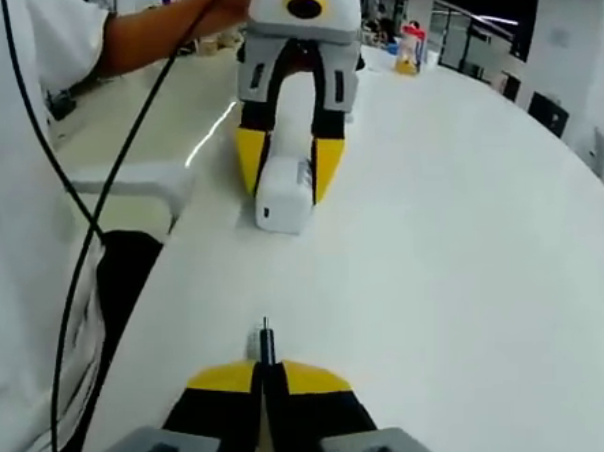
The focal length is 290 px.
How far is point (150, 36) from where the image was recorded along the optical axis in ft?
0.78

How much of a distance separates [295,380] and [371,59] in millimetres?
1122

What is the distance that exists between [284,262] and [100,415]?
0.470ft

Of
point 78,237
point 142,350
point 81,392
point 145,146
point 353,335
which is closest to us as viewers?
point 142,350

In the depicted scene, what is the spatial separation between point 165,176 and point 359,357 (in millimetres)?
346

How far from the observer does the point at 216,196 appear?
224 millimetres

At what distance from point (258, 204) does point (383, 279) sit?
9.7 centimetres

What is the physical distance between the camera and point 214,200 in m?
0.22

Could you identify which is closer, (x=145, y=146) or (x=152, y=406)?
(x=152, y=406)

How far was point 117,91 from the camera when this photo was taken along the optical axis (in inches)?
106.01

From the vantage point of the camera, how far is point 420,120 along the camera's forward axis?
444mm

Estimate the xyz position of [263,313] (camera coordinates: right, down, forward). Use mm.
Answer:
(-21, 49, 154)

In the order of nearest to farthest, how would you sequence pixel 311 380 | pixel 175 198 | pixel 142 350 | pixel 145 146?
pixel 311 380 < pixel 142 350 < pixel 175 198 < pixel 145 146

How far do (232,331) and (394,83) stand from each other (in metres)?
0.71

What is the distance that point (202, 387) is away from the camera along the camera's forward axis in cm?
8.0

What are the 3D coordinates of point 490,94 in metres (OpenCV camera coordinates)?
(0.937, -0.643, 1.082)

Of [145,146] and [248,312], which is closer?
[248,312]

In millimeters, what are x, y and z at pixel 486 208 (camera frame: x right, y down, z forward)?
(203, -21, 270)

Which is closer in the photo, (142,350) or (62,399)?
(142,350)

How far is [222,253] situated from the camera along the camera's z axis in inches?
7.13

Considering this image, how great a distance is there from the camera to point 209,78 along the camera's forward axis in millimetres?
3169

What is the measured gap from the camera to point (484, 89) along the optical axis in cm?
118.3

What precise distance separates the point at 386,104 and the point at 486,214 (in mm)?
302
